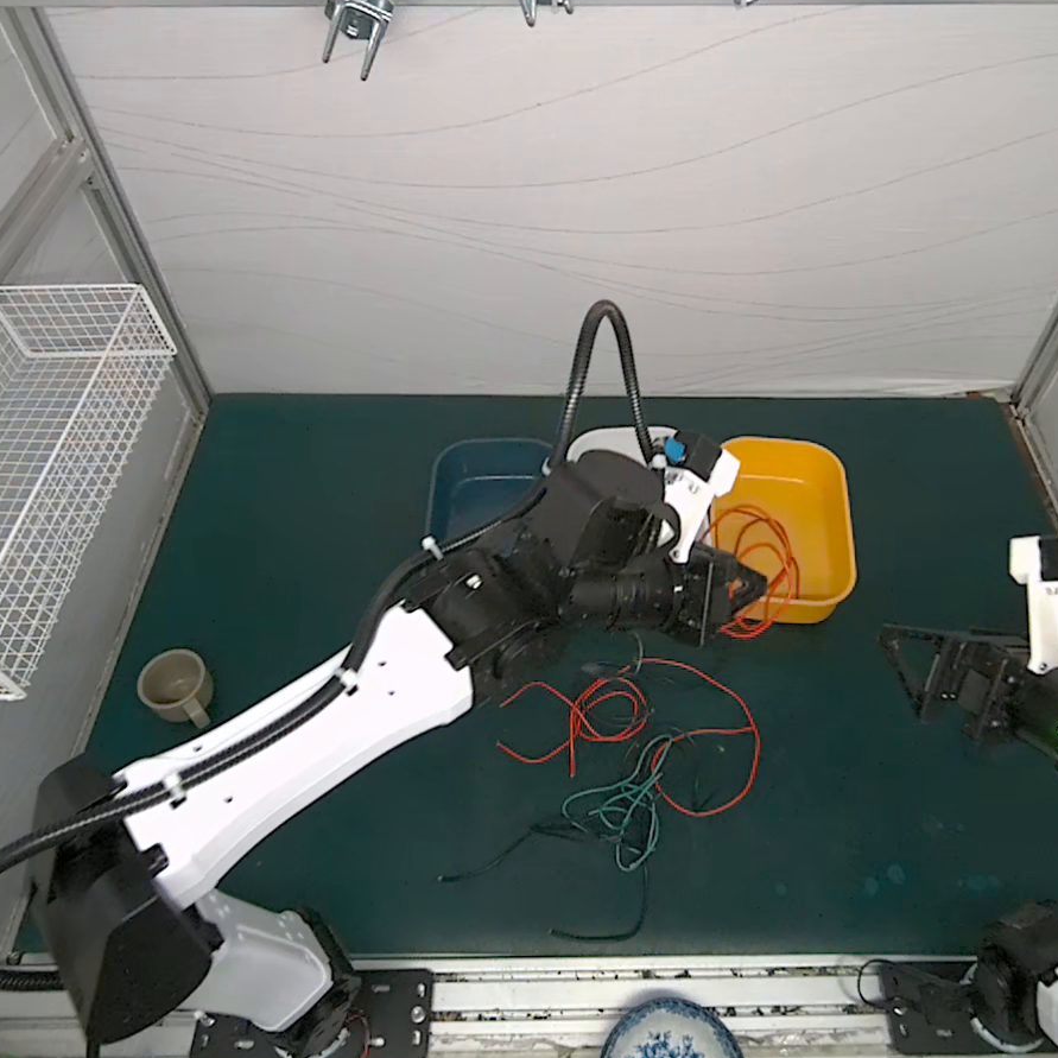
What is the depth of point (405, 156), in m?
0.969
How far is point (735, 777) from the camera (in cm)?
87.6
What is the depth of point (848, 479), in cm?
106.5
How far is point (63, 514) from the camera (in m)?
0.648
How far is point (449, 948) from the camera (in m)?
0.825
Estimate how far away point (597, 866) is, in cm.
83.4
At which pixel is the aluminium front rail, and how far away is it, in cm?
(477, 1012), 76.1 cm
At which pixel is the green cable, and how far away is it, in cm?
(628, 810), 83.5 cm
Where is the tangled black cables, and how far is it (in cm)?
(565, 822), 85.5 cm
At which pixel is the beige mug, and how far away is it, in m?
(173, 684), 0.930 m
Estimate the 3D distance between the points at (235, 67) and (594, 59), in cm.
37.2
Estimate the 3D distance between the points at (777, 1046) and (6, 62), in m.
1.162
